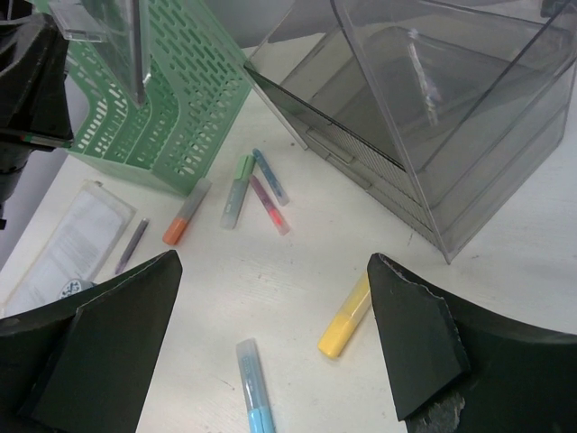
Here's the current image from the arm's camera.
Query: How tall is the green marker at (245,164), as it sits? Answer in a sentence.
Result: Its top is 1.5 cm up.
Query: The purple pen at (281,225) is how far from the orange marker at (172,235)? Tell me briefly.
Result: ~19.0 cm
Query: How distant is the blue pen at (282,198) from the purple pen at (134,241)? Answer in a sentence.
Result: It comes to 29.5 cm.
